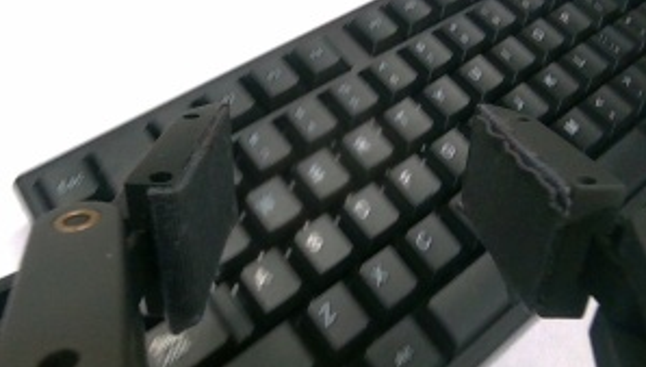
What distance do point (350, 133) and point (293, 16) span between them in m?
0.083

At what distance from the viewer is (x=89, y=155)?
5.84 inches

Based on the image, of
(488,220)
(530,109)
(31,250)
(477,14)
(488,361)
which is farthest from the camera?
(477,14)

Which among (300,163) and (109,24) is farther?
(109,24)

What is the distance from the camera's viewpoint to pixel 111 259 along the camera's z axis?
0.066m

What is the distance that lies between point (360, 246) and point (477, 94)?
7.5 centimetres

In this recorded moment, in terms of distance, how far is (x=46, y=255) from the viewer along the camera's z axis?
0.067m

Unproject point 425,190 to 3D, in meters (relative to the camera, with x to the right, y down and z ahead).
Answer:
(0.033, 0.002, 0.151)

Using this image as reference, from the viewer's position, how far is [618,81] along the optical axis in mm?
184

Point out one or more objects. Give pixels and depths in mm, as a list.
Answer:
- keys [365, 211]: 146 mm

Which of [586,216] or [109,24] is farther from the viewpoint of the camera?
[109,24]

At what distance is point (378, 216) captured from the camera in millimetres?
146

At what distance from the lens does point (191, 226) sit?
8.0 cm

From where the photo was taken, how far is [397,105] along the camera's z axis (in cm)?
16.6

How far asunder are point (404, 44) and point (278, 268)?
10.2 cm

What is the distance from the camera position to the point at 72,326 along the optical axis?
0.056 metres

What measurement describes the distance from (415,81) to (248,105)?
62 millimetres

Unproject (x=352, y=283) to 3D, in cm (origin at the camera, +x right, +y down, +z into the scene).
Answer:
(0.9, 2.9, 13.8)
